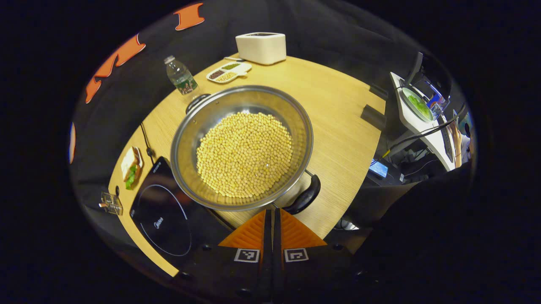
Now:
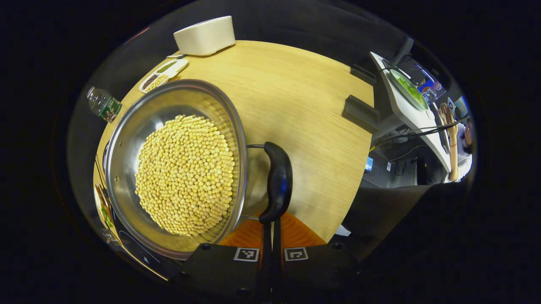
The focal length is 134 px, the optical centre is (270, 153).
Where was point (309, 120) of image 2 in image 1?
[337, 119]
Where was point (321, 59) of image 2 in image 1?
[347, 77]
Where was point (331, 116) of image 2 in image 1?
[351, 117]
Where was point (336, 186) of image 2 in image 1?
[354, 164]
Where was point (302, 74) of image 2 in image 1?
[333, 88]
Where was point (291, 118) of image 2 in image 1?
[325, 116]
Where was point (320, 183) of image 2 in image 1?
[342, 160]
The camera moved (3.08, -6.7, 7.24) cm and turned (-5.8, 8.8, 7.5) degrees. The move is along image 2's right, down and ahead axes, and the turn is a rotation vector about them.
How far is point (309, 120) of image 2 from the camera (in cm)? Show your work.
In image 1: (337, 119)
Lens distortion: too large to triangulate
Depth by eye ~ 18.4 cm
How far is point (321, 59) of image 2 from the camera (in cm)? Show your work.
In image 1: (347, 77)
Lens distortion: too large to triangulate
Depth by eye ~ 23.8 cm
